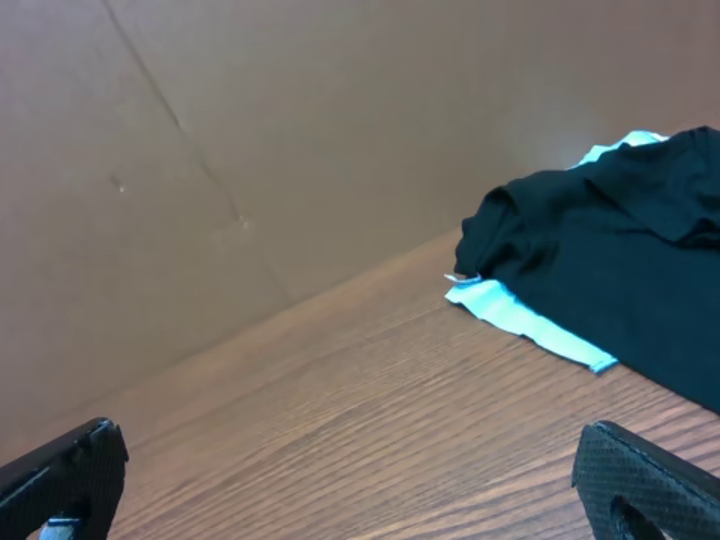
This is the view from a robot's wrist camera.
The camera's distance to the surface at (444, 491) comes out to 12.0 inches.
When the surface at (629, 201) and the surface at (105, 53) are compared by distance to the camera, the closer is the surface at (629, 201).
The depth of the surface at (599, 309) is 14.2 inches.
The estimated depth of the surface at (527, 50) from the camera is 21.7 inches.
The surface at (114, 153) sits 21.6 inches from the camera.
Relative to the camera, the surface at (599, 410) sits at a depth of 11.9 inches.
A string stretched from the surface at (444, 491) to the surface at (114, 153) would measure 19.5 inches.
